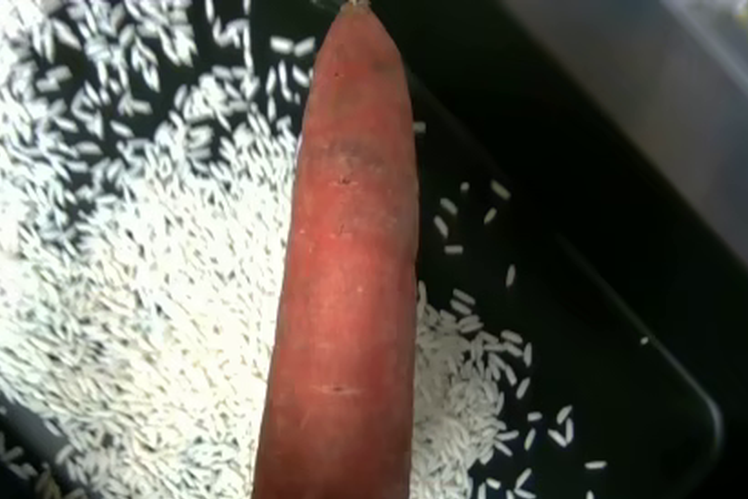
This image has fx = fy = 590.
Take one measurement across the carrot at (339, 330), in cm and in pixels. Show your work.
Physical size ≈ 2.1 cm
Edge pixels: (277, 325), (413, 337)
Size in pixels = √((413 - 277)² + (337 - 325)²) = 137 px
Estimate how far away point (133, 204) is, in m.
0.17
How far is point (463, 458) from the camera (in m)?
0.18
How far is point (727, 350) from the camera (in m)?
0.17
